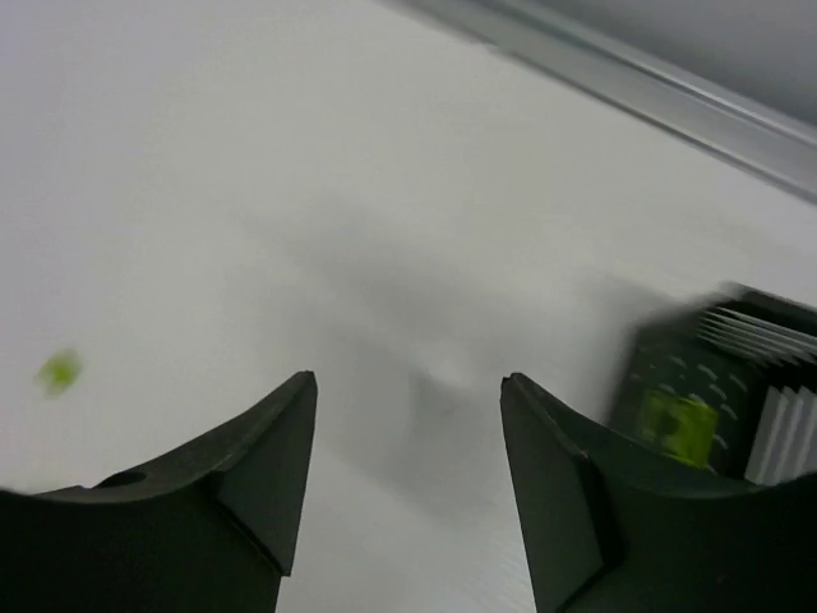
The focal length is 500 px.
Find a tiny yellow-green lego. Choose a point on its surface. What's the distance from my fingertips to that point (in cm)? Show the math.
Where the fingertips would meet: at (408, 386), depth ≈ 14.9 cm
Tiny yellow-green lego: at (60, 369), depth ≈ 33.7 cm
Forward = object depth − fingertip depth = 33.7 − 14.9 = 18.8 cm
Right of the fingertips ≈ -24.0 cm
Down from the fingertips ≈ 1.7 cm
Distance = √(forward² + right² + down²) = √(18.8² + (-24.0)² + 1.7²) = 30.5 cm
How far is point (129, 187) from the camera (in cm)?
35.3
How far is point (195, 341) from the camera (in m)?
0.329
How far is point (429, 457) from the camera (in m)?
0.301
